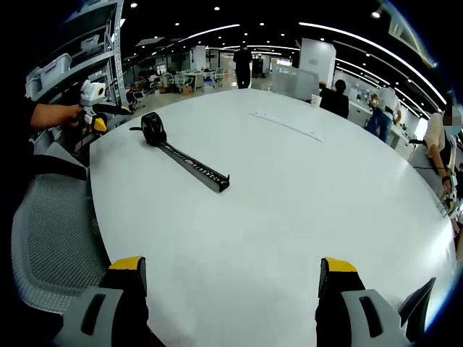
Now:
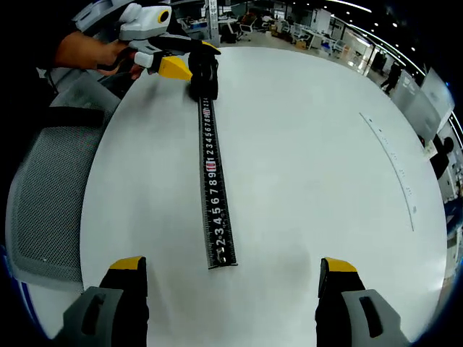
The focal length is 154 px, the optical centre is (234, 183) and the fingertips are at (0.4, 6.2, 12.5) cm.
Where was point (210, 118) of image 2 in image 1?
[179, 153]
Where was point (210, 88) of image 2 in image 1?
[162, 137]
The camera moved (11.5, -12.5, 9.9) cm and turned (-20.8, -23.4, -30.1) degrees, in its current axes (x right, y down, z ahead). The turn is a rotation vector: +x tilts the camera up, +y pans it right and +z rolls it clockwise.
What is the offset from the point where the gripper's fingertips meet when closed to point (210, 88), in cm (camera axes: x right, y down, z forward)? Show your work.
Match in image 1: (162, 137)
Lens distortion: large, but it mostly cancels out here
Corrected for the turn = (162, 137) rotated by (20.8, 23.4, 30.1) degrees = (272, 53)
Disparity in x = 272 − 210 = 62 px
Pixels from centre = 272 − 234 = 38 px
Depth = (focal length × move right − pixels from centre × move ahead) / disparity = (154 × 11.5 − 38 × 9.9) / 62 = (1771 − 376.2) / 62 = 1394.8 / 62 = 22.5 cm
Right of the camera ≈ -4.0 cm
Down from the camera ≈ -16.4 cm
Offset = (right, down, depth) − fingertips = (-4.0, -16.4, 22.5) − (0.4, 6.2, 12.5) = (-4.4, -22.6, 10.0) cm
Would the fingertips close on that exact spot? no
